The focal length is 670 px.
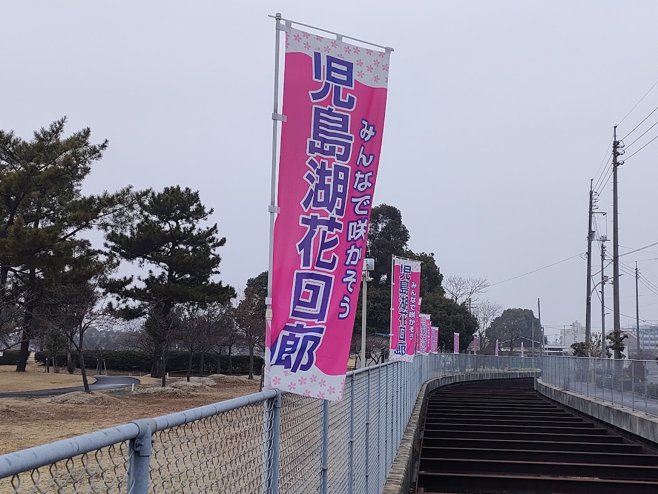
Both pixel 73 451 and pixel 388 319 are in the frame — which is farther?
pixel 388 319

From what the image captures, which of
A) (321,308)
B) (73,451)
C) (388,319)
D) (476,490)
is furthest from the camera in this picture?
(388,319)

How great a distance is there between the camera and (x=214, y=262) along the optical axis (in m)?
40.4

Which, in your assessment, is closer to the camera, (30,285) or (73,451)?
(73,451)

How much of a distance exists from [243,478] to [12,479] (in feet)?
5.76

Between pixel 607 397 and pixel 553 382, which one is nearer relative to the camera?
pixel 607 397

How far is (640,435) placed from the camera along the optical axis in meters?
15.6

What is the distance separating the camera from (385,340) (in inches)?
2189

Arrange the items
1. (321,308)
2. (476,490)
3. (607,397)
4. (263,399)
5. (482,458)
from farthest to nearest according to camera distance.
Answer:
1. (607,397)
2. (482,458)
3. (476,490)
4. (321,308)
5. (263,399)

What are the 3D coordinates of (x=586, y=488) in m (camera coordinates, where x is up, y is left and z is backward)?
(-3.99, -4.25, -11.06)

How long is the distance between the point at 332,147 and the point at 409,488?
783 cm

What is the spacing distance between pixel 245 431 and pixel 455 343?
52.0m

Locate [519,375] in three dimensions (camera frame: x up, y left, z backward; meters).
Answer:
(-10.42, -15.50, -54.53)

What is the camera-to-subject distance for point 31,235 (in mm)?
28281

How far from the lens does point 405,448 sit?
1170cm

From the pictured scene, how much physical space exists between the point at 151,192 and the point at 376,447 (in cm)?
3481

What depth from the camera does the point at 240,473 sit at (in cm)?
316

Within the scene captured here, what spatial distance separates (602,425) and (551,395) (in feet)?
33.1

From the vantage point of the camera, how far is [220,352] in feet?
159

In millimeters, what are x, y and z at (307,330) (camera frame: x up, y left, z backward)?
(-548, 140, -4391)

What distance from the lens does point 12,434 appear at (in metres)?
15.8

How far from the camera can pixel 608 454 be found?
1402 centimetres

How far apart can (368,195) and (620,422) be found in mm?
15380
